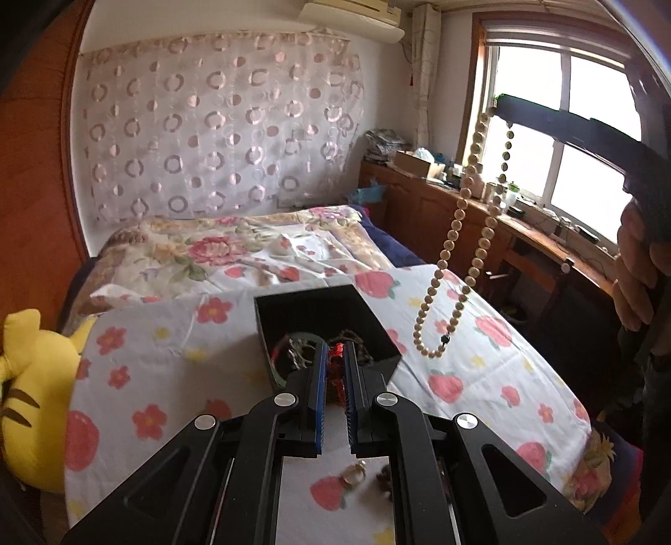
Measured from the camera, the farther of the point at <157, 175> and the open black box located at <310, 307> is the point at <157, 175>.
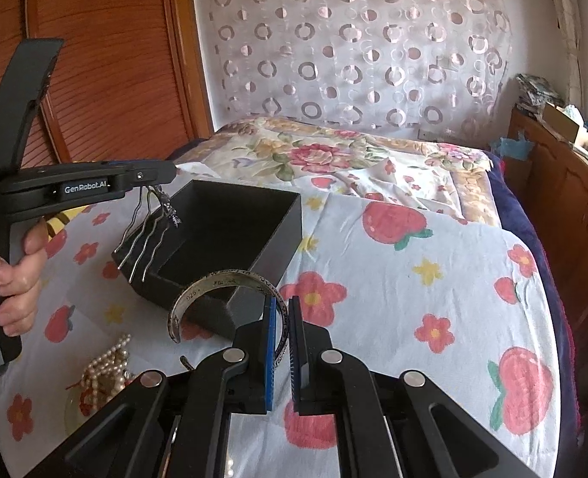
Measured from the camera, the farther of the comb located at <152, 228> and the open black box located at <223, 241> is the open black box.
